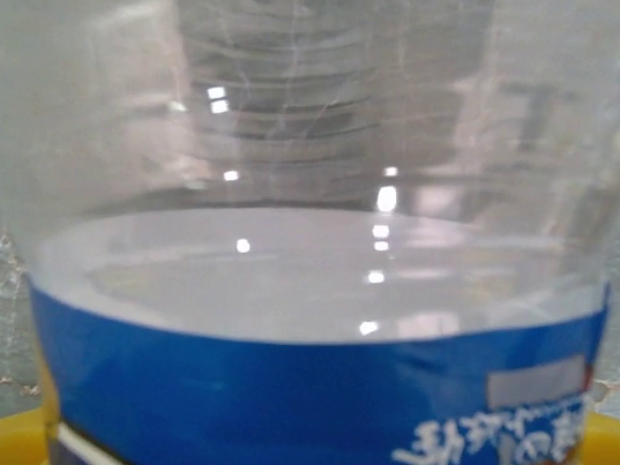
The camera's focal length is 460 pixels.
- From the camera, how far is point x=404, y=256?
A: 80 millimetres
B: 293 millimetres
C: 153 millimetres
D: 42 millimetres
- A: 80 millimetres
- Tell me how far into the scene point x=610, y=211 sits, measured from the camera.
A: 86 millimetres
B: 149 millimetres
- A: 86 millimetres
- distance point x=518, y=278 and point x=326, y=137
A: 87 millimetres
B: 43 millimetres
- B: 43 millimetres
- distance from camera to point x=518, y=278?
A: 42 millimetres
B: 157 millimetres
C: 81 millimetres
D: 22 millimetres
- C: 81 millimetres
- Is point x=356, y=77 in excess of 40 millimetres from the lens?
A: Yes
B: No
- A: Yes
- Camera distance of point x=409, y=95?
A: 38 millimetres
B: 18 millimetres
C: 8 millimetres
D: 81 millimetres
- D: 81 millimetres
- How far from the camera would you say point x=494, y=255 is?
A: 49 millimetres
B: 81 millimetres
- B: 81 millimetres
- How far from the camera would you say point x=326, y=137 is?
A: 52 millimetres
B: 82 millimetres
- B: 82 millimetres
